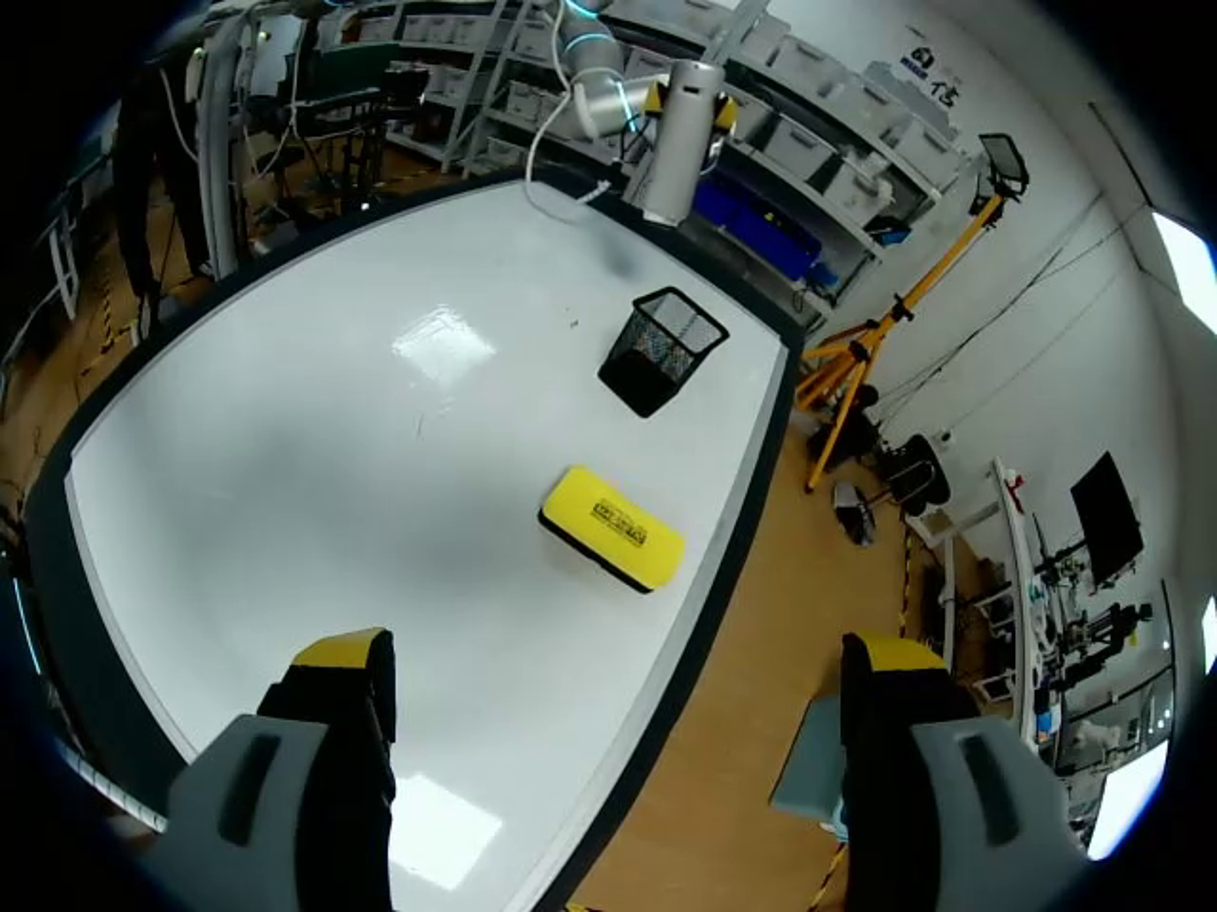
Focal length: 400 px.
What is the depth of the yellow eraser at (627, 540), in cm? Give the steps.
Actual size ~ 10.9 cm
Edges: (554, 490), (673, 572)
Size in pixels = sqrt((673 - 554)**2 + (572 - 490)**2) = 145 px
Depth = focal length * actual size / size in pixels = 400 * 10.9 / 145 = 30.1 cm
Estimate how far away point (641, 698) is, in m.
0.26
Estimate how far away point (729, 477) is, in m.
0.41
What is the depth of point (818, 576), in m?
1.50
